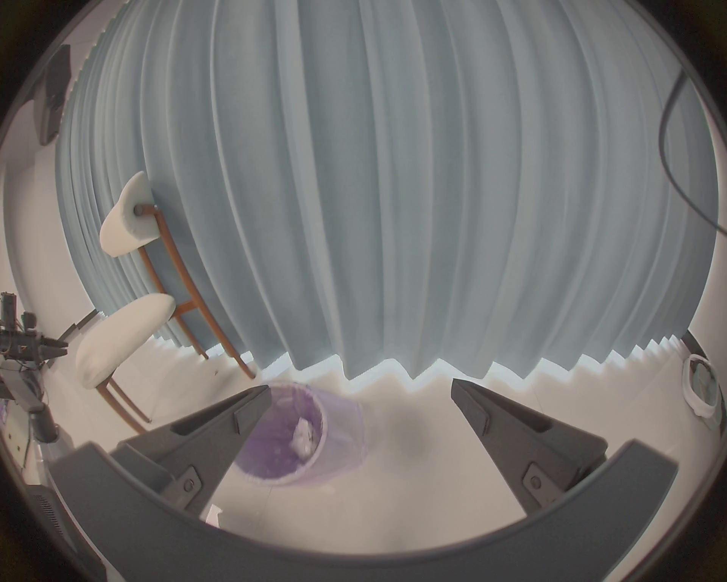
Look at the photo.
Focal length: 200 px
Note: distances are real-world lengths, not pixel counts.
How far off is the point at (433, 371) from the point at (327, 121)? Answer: 78.9 cm
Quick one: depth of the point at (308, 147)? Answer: 29.8 cm
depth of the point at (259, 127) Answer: 32.2 cm
